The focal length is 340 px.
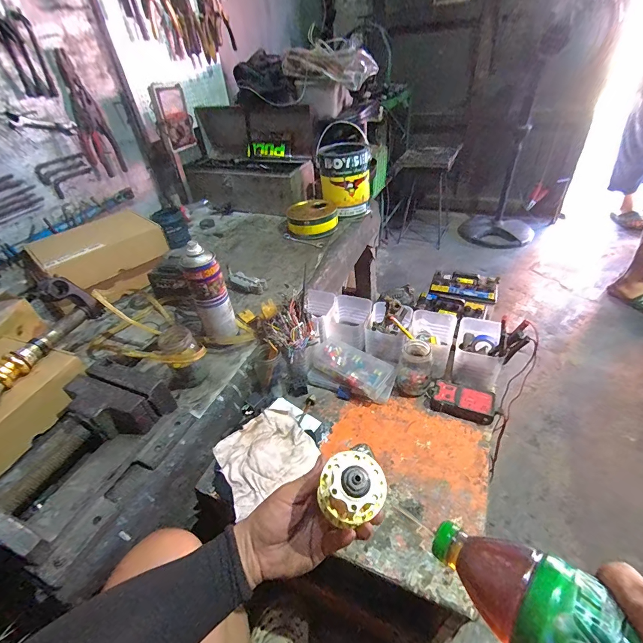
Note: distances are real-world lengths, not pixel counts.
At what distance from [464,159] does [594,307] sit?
4.065 ft

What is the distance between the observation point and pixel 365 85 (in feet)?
3.939

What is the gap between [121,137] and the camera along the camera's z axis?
3.462 feet

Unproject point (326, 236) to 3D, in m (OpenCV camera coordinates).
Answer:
(0.014, -0.269, 1.076)

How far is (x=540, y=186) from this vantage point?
205.0cm

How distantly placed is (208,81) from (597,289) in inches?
78.30

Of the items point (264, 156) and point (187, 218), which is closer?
point (187, 218)

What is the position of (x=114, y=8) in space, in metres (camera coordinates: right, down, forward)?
(-0.581, -0.878, 0.958)

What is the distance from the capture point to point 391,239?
221.5cm

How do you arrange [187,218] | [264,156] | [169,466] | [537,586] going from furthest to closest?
[264,156]
[187,218]
[169,466]
[537,586]

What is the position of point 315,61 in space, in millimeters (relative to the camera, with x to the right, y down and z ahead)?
(-21, -883, 1157)

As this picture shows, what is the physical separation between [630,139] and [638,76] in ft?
1.087

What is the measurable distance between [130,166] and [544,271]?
76.28 inches

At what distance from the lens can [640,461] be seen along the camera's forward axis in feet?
3.343

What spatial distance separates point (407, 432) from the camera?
608 millimetres

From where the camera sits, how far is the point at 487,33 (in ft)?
5.836

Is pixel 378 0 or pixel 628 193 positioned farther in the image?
pixel 628 193

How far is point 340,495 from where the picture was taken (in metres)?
0.314

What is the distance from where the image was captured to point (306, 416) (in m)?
0.645

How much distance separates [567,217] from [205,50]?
2.229 metres

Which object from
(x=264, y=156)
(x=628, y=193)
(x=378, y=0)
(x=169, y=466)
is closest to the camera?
(x=169, y=466)

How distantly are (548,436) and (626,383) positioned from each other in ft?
1.285

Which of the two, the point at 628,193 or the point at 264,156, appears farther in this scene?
the point at 628,193
